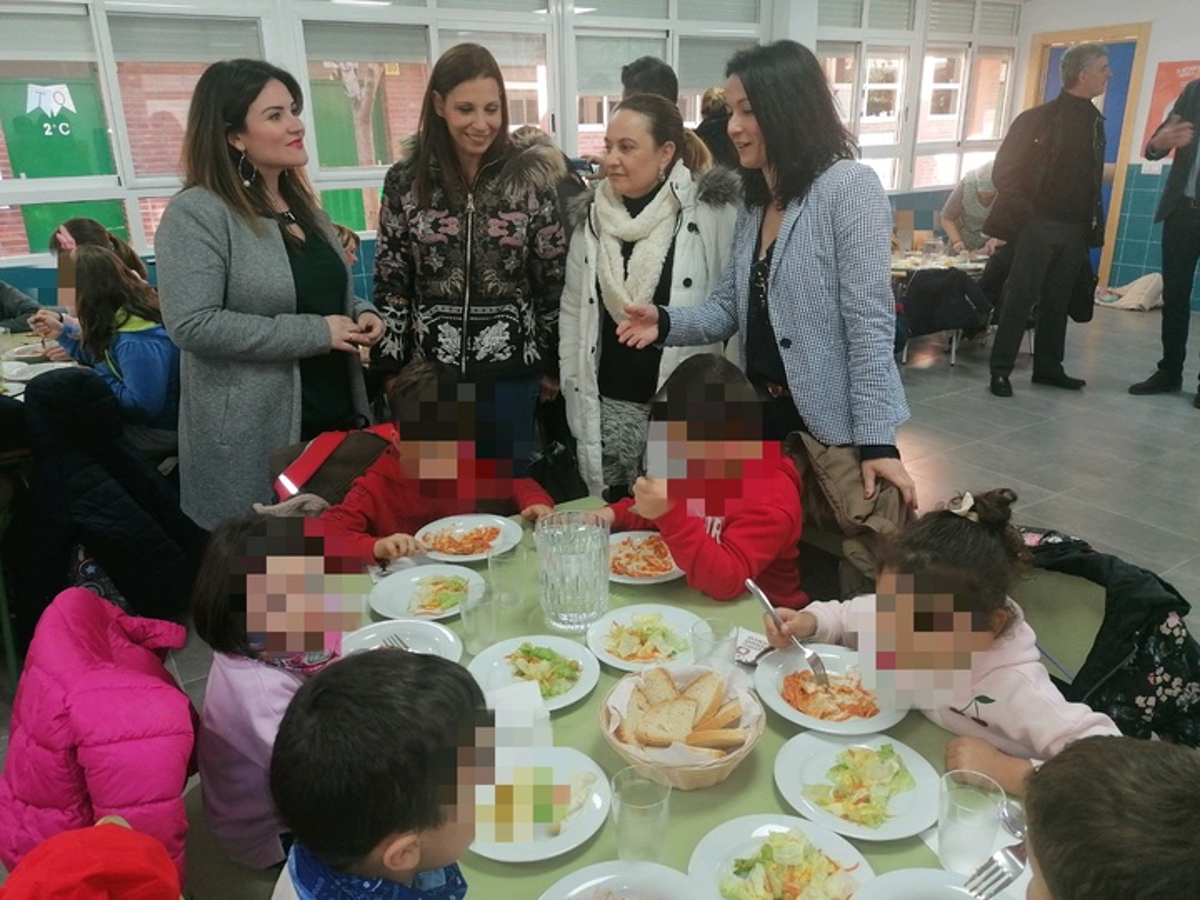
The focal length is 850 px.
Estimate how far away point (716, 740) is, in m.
1.20
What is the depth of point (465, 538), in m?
2.02
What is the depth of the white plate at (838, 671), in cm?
138.6
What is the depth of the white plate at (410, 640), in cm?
156.2
